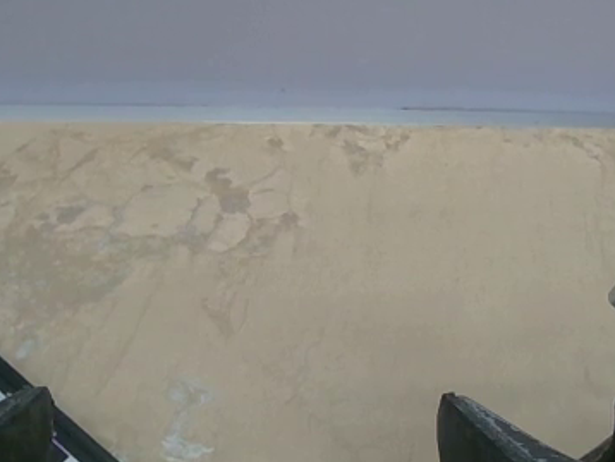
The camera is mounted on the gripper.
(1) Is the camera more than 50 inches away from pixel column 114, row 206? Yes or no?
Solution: no
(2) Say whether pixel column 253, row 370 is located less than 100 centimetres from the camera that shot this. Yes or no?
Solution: yes
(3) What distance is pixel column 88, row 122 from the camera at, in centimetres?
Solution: 55.6 centimetres
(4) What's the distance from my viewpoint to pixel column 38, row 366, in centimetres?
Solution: 42.4 centimetres
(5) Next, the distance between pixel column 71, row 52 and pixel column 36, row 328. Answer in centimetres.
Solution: 23.4 centimetres
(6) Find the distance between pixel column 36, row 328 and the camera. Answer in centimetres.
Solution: 44.0 centimetres
